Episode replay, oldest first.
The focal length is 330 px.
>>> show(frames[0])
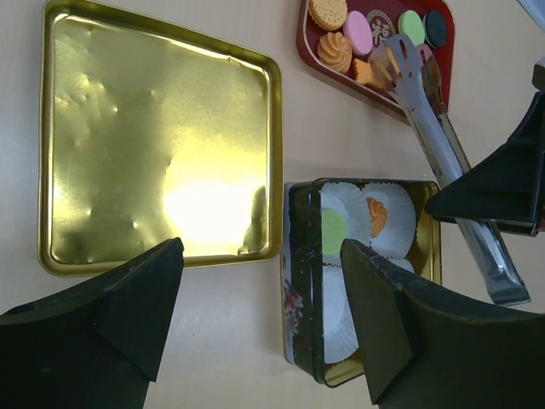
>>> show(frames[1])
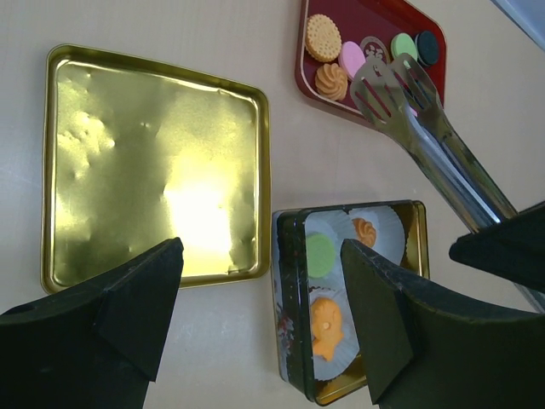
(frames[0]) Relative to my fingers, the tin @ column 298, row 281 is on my right.
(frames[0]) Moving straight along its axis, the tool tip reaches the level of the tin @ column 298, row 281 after 4.9 cm.
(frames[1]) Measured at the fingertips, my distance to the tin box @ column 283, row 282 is 15.9 cm.
